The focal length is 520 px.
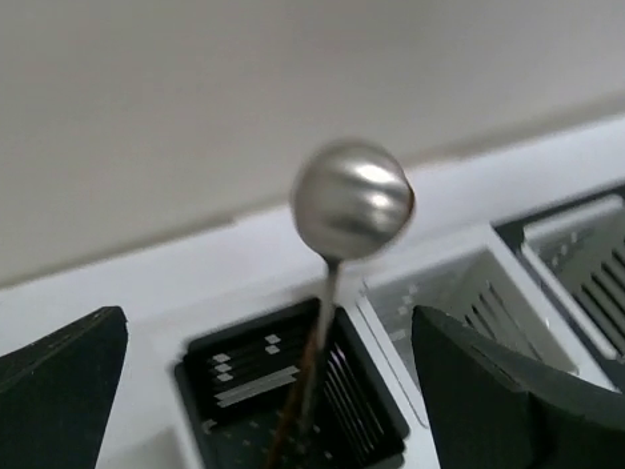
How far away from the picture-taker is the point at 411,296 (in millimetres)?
285

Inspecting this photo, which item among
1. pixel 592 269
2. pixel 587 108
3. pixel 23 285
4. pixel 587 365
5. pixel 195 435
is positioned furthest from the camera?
pixel 587 108

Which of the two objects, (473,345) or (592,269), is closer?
(473,345)

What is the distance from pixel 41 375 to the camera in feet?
0.31

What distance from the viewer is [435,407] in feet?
0.42

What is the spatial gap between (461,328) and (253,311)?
14.0cm

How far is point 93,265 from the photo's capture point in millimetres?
404

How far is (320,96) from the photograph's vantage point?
379mm

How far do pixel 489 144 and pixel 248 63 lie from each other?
0.29m

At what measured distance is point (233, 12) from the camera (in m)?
0.30

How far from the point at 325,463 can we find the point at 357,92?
0.846ft

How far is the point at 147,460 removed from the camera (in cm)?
32.0

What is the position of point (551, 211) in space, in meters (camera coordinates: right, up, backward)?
(0.133, 0.013, -0.299)

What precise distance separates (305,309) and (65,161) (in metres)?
0.19

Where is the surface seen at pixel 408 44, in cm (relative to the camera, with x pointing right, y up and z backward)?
(6.7, 13.3, -37.7)

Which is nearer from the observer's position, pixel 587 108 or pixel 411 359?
pixel 411 359

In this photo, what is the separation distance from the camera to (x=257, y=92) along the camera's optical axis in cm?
35.1

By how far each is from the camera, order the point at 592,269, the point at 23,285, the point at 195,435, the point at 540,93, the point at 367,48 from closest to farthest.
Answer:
the point at 195,435
the point at 592,269
the point at 367,48
the point at 23,285
the point at 540,93

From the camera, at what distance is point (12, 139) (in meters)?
0.30

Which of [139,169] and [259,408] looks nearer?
[259,408]

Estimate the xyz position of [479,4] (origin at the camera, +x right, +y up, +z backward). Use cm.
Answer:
(11.6, 16.0, -37.6)

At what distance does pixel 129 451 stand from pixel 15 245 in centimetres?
16.7

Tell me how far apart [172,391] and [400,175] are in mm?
133
